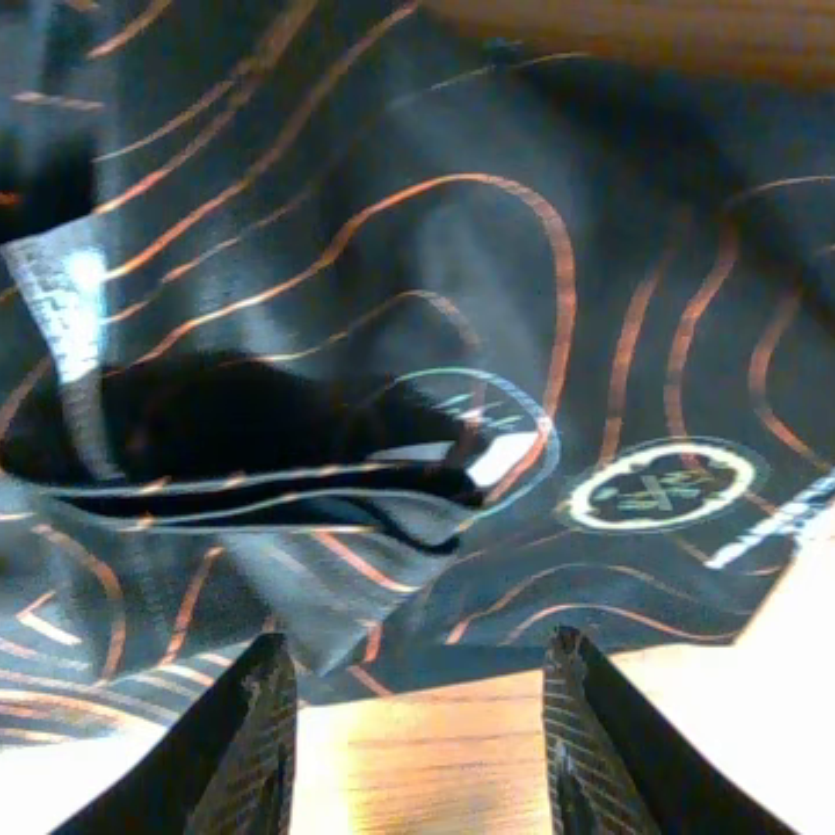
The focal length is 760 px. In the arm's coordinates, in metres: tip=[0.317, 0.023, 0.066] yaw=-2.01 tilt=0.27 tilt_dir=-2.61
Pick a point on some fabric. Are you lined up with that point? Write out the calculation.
Fabric: at (244, 316)
Spot straight below the gripper: (342, 408)
Error right in the picture ≈ -0.017 m
Error up in the picture ≈ 0.022 m
Picture right, in the arm's axes = (cos(yaw), sin(yaw)) = (cos(-2.01), sin(-2.01)) = (-0.425, -0.905)
Picture up, in the arm's axes = (-sin(yaw), cos(yaw)) = (0.905, -0.425)
Move = error right × picture right + error up × picture up = -0.017 × (-0.425, -0.905) + 0.022 × (0.905, -0.425) = (0.027, 0.006) m
New position = tip + move = (0.317, 0.023) + (0.027, 0.006) = (0.344, 0.029) m
Distance to move = √(0.027² + 0.006²) = 0.028 m
Lined up (within 0.02 m)? 0.028 ≥ 0.02, so no
